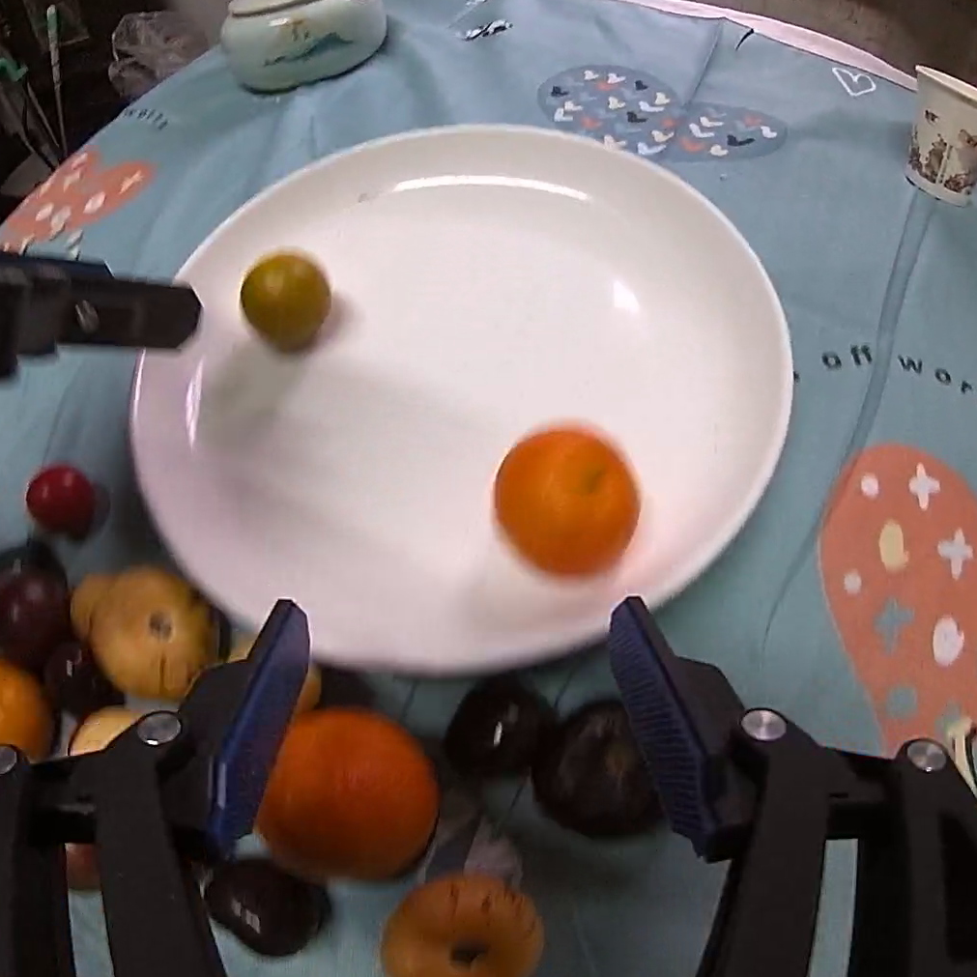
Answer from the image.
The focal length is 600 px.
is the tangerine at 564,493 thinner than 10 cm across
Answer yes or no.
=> yes
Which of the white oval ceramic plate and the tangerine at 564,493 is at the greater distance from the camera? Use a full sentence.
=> Comparing how far the white oval ceramic plate and the tangerine at 564,493 are from the camera, the farther is the white oval ceramic plate.
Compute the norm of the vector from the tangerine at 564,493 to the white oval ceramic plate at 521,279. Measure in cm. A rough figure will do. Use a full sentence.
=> Measured in 3D, the distance from the tangerine at 564,493 to the white oval ceramic plate at 521,279 is 12 cm.
